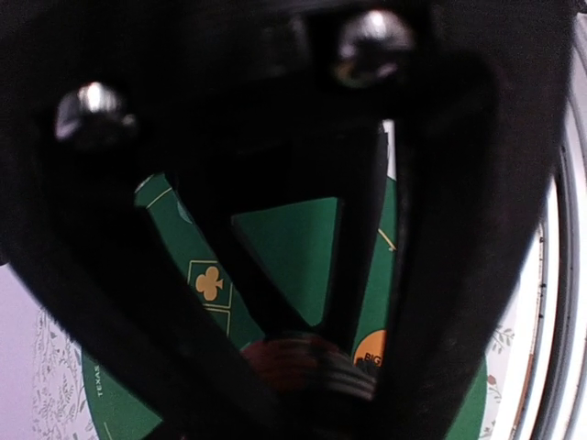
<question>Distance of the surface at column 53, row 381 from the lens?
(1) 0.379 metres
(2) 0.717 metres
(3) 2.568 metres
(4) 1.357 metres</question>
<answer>1</answer>
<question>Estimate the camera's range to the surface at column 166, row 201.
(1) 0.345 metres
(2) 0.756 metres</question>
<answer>1</answer>
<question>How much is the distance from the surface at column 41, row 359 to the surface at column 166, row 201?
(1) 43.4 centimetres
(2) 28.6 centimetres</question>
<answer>1</answer>
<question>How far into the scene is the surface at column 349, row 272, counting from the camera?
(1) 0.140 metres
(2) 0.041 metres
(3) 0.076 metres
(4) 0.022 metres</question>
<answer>3</answer>
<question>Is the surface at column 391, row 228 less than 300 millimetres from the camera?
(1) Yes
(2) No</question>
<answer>1</answer>
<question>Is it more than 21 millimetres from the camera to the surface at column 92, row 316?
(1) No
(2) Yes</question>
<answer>2</answer>
